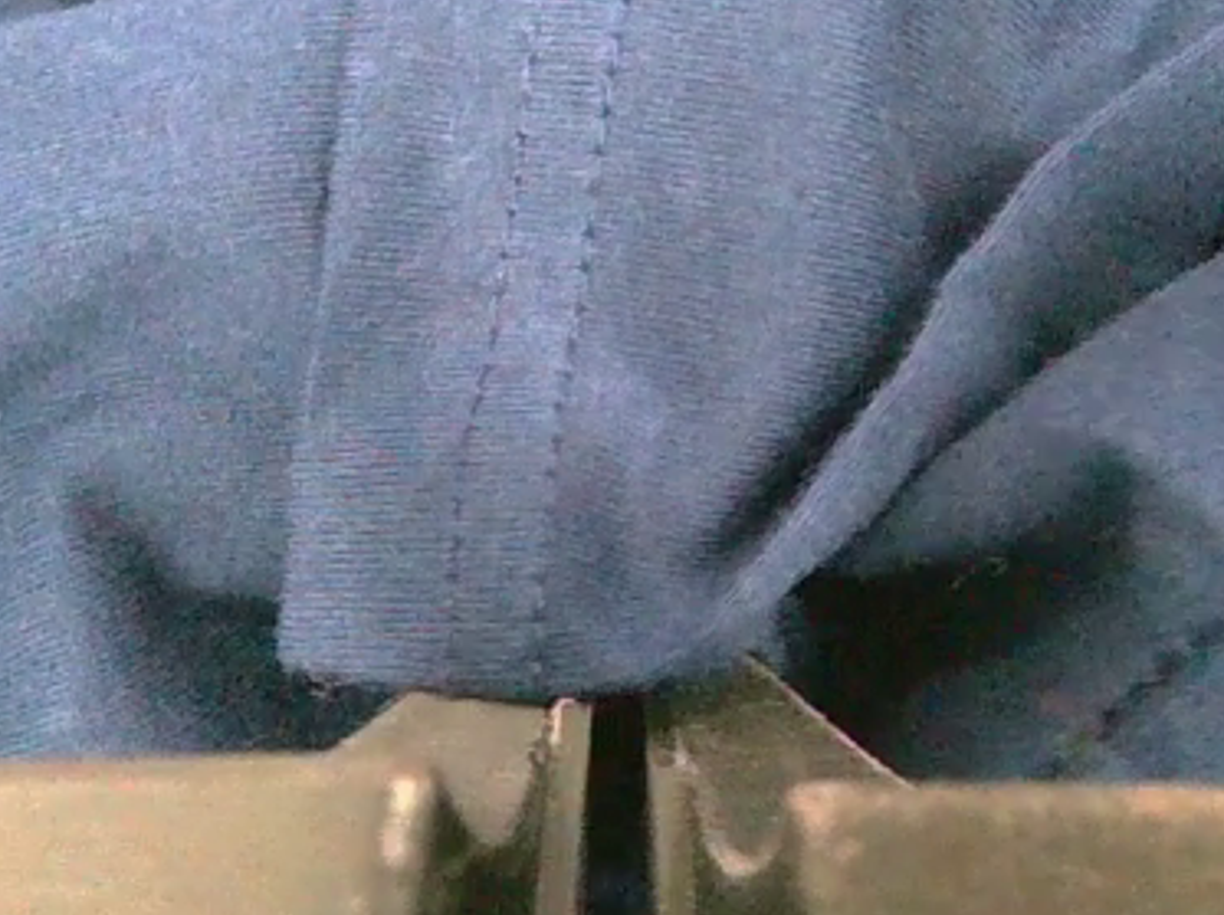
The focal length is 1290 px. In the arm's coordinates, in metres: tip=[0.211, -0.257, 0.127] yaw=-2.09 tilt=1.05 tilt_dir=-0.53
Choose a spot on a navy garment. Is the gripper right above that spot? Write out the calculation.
Navy garment: pixel (290, 175)
Going straight down, the gripper lands at: (620, 567)
Offset right in the picture ≈ -0.028 m
Offset up in the picture ≈ 0.028 m
Picture right, in the arm's axes = (cos(yaw), sin(yaw)) = (cos(-2.09), sin(-2.09)) = (-0.496, -0.868)
Picture up, in the arm's axes = (-sin(yaw), cos(yaw)) = (0.868, -0.496)
Move = offset right * picture right + offset up * picture up = -0.028 * (-0.496, -0.868) + 0.028 * (0.868, -0.496) = (0.038, 0.010) m
Target = tip + move = (0.211, -0.257) + (0.038, 0.010) = (0.249, -0.247) m
Distance to move = sqrt(0.038^2 + 0.010^2) = 0.039 m
Lined up (within 0.02 m)? 0.039 >= 0.02, so no
